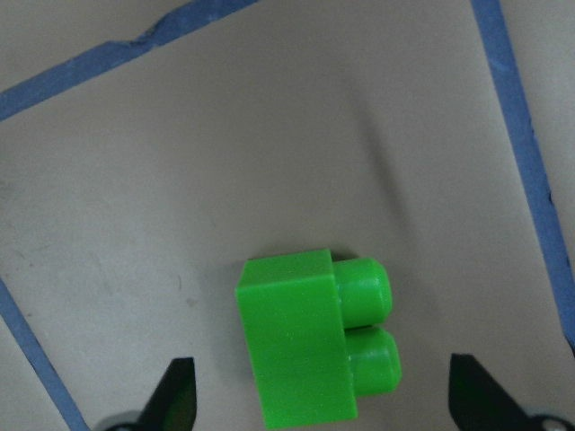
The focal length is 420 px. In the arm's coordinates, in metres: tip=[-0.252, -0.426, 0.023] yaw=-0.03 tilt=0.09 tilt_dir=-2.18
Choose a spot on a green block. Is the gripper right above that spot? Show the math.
Green block: at (304, 303)
Spot straight below the gripper: (320, 365)
Gap right in the image: about -0.005 m
Gap up in the image: about 0.027 m
Image right, in the arm's axes = (cos(yaw), sin(yaw)) = (cos(-0.03), sin(-0.03)) = (1.000, -0.030)
Image up, in the arm's axes = (-sin(yaw), cos(yaw)) = (0.030, 1.000)
Move = gap right * image right + gap up * image up = -0.005 * (1.000, -0.030) + 0.027 * (0.030, 1.000) = (-0.004, 0.027) m
Target = tip + move = (-0.252, -0.426) + (-0.004, 0.027) = (-0.256, -0.399) m
Distance to move = sqrt((-0.004)^2 + 0.027^2) = 0.027 m
Lined up (within 0.02 m)? 0.027 >= 0.02, so no
